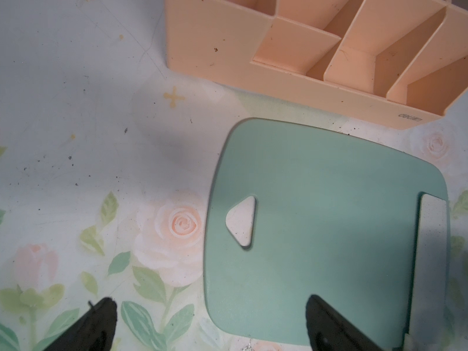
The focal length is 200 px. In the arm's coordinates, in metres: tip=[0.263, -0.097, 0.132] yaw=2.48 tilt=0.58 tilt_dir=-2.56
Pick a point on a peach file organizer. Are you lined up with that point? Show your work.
Peach file organizer: at (377, 61)
Going straight down, the gripper lands at: (189, 237)
Error right in the picture: about 0.219 m
Error up in the picture: about 0.193 m
Picture right, in the arm's axes = (cos(yaw), sin(yaw)) = (cos(2.48), sin(2.48)) = (-0.789, 0.614)
Picture up, in the arm's axes = (-sin(yaw), cos(yaw)) = (-0.614, -0.789)
Move = error right * picture right + error up * picture up = 0.219 * (-0.789, 0.614) + 0.193 * (-0.614, -0.789) = (-0.291, -0.018) m
New position = tip + move = (0.263, -0.097) + (-0.291, -0.018) = (-0.028, -0.115) m
Length of the move = sqrt((-0.291)^2 + (-0.018)^2) = 0.292 m
Lined up (within 0.02 m)? 0.292 >= 0.02, so no
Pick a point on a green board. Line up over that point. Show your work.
Green board: at (336, 188)
Going straight down, the gripper lands at: (189, 237)
Error right in the picture: about 0.187 m
Error up in the picture: about 0.052 m
Picture right, in the arm's axes = (cos(yaw), sin(yaw)) = (cos(2.48), sin(2.48)) = (-0.789, 0.614)
Picture up, in the arm's axes = (-sin(yaw), cos(yaw)) = (-0.614, -0.789)
Move = error right * picture right + error up * picture up = 0.187 * (-0.789, 0.614) + 0.052 * (-0.614, -0.789) = (-0.179, 0.074) m
New position = tip + move = (0.263, -0.097) + (-0.179, 0.074) = (0.084, -0.023) m
Length of the move = sqrt((-0.179)^2 + 0.074^2) = 0.194 m
Lined up already (within 0.02 m)? 0.194 >= 0.02, so no
